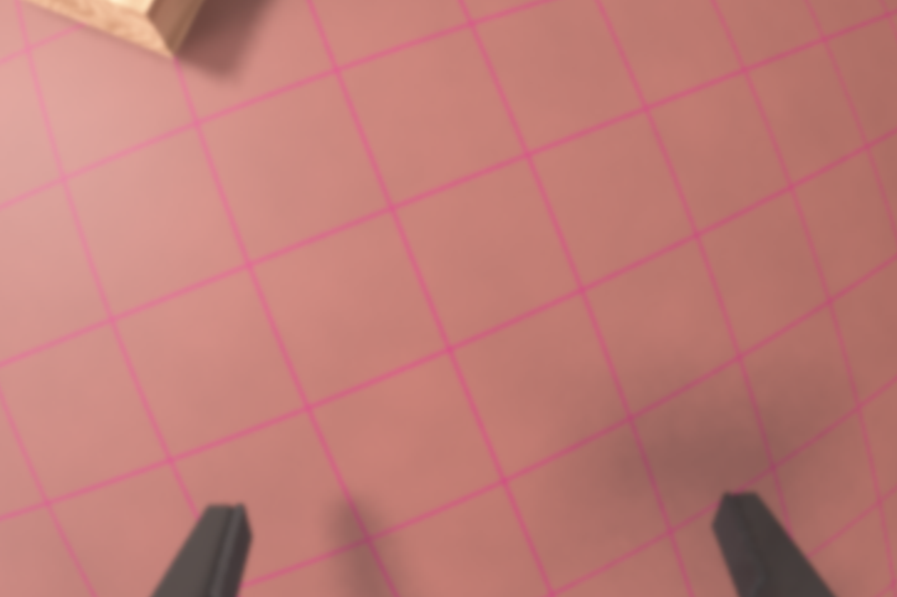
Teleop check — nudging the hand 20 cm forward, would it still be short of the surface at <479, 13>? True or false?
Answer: False
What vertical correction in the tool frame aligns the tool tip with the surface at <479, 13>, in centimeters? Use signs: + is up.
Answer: 7.7
